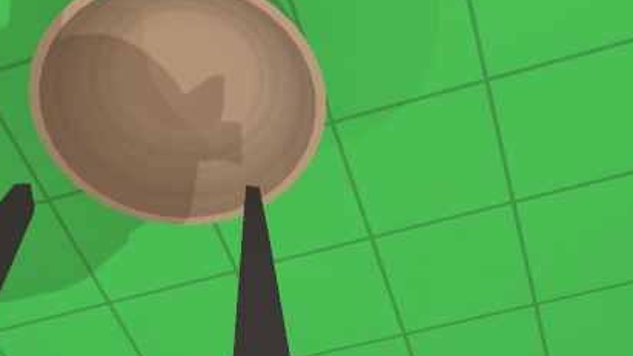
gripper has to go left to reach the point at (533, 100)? no
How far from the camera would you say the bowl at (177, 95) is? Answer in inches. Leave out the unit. 9.7
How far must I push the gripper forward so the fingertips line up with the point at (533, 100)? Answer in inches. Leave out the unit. 3.1
